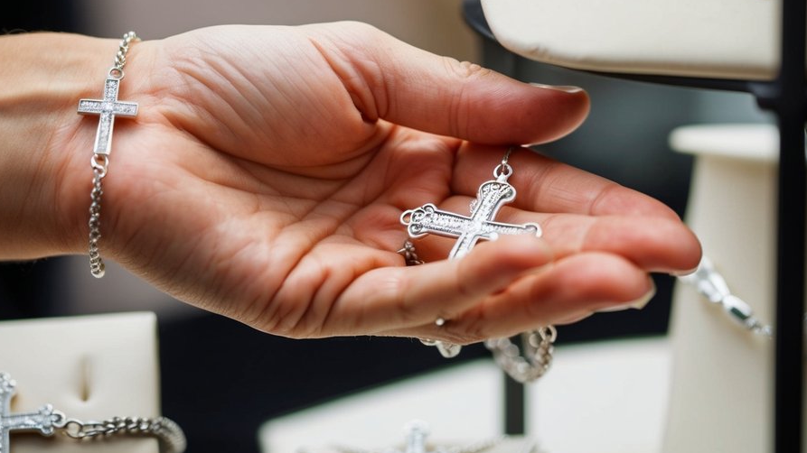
| depth reading for the cross bracelet charm near (105, 141) | 16 in |
| the cross bracelet charm near (105, 141) end-to-end length | 3 in |
